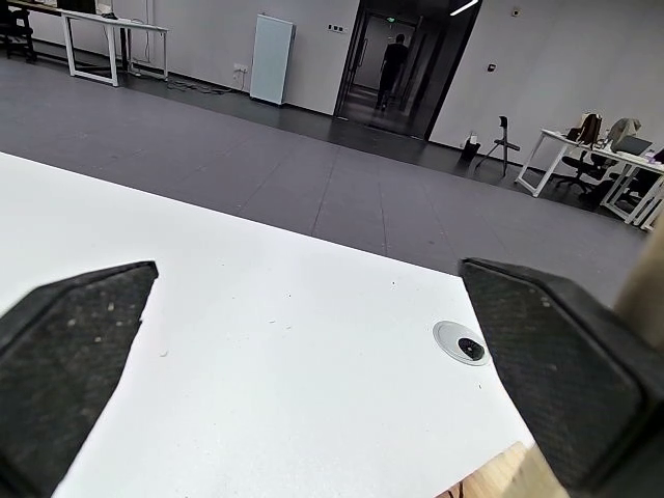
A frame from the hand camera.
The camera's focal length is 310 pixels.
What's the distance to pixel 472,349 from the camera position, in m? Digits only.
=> 0.345
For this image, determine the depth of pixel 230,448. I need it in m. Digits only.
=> 0.217
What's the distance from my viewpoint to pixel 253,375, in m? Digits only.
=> 0.265
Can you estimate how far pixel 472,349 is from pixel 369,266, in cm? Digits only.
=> 16.0
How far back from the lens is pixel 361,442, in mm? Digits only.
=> 239
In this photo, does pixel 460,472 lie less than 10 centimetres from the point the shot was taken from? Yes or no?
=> No
